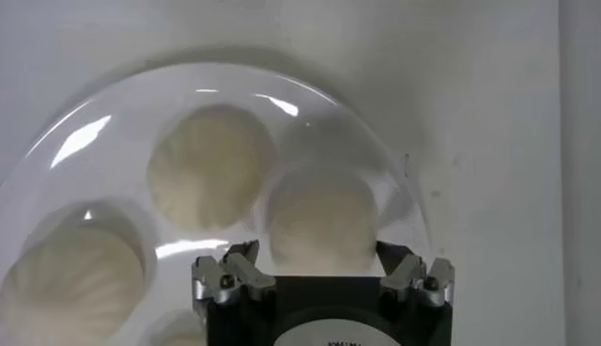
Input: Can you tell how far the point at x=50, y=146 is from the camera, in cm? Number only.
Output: 21.2
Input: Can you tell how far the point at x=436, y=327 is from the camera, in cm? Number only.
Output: 13.1
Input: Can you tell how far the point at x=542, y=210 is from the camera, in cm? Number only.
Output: 27.1
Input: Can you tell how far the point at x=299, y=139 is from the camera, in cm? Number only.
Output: 24.0
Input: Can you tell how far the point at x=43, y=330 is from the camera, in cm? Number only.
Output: 18.3
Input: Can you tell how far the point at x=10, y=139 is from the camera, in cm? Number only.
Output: 23.1
